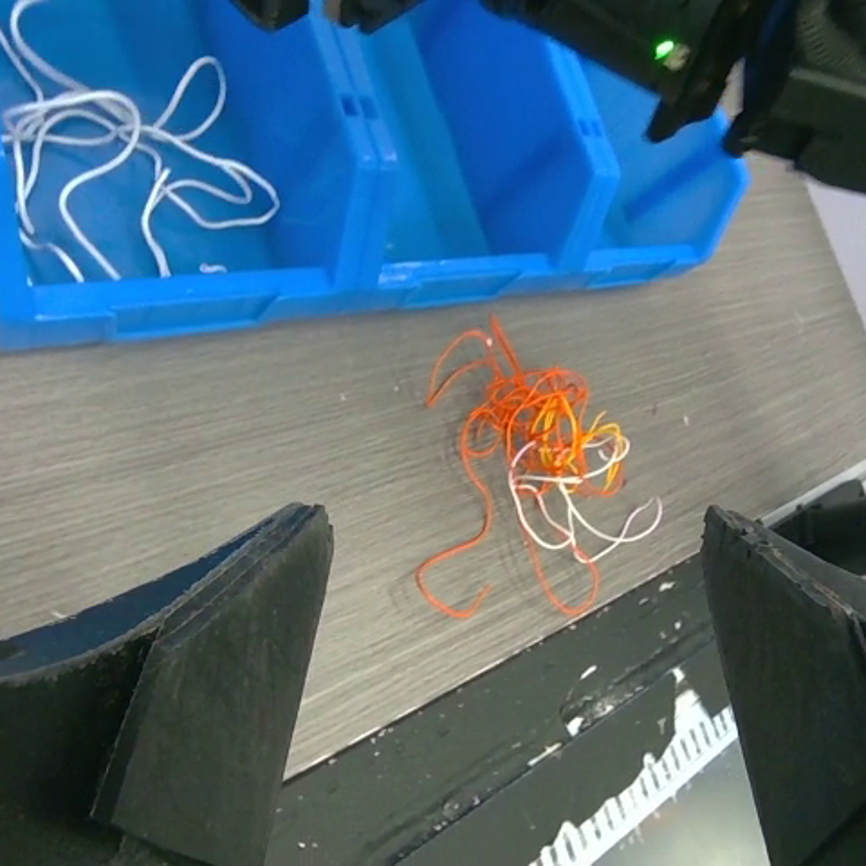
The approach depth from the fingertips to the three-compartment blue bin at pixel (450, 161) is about 15 in.
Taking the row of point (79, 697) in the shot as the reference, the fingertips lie above it.
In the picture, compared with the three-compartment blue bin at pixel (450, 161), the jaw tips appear lower.
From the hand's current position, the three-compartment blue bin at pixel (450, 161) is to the left.
